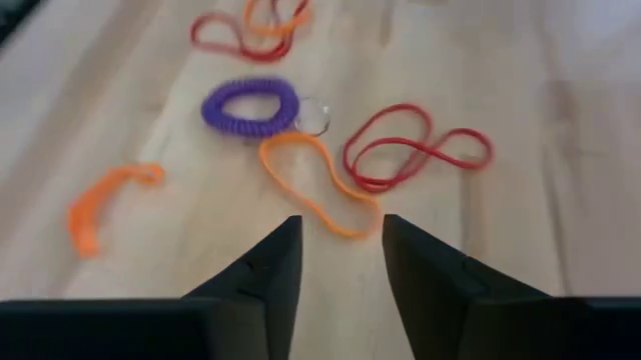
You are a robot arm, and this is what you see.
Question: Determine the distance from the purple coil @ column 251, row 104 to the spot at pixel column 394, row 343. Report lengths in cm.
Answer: 14.9 centimetres

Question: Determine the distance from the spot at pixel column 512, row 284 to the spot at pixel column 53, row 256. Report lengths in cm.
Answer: 19.4 centimetres

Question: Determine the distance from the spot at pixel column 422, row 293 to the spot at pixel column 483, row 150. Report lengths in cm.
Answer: 12.6 centimetres

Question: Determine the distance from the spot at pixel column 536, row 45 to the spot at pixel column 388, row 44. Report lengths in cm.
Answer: 9.7 centimetres

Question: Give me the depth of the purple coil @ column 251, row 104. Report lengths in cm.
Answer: 19.8 centimetres

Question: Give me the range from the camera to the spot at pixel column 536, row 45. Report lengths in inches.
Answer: 8.4 inches

